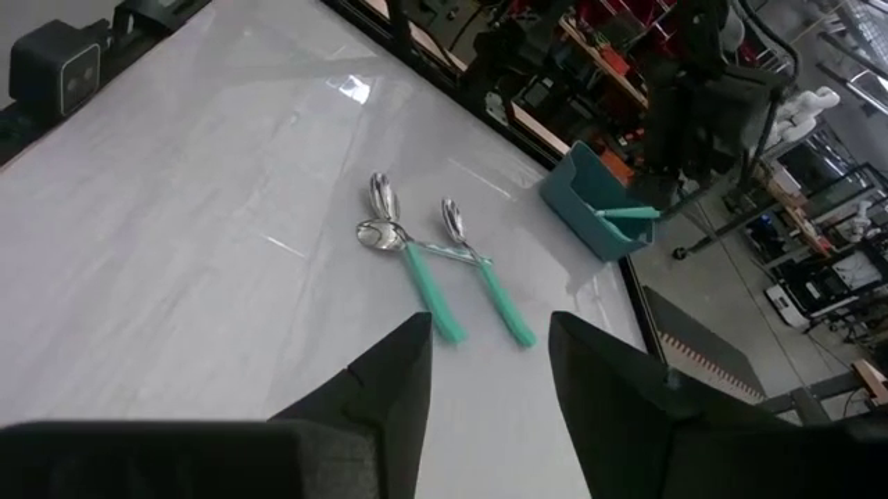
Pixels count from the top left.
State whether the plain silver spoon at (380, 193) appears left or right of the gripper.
Should be left.
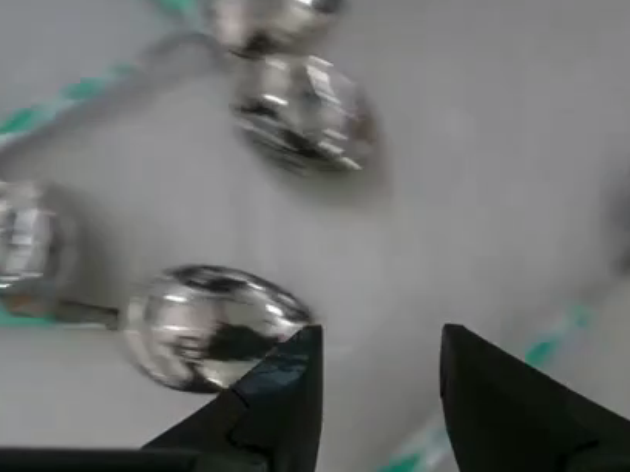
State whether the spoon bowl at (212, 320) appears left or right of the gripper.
Should be left.
